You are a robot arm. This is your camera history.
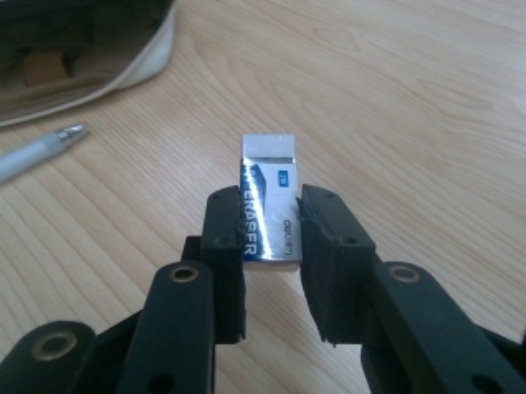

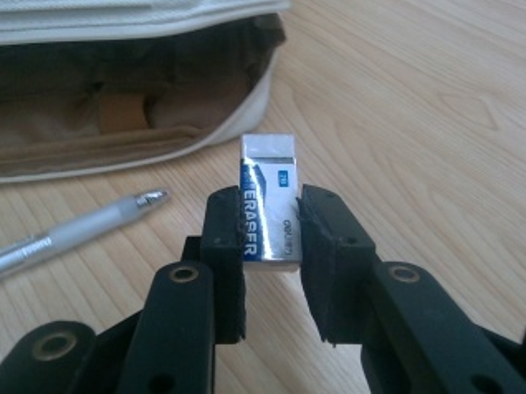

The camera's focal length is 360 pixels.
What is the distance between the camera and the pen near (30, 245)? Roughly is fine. 15 cm.
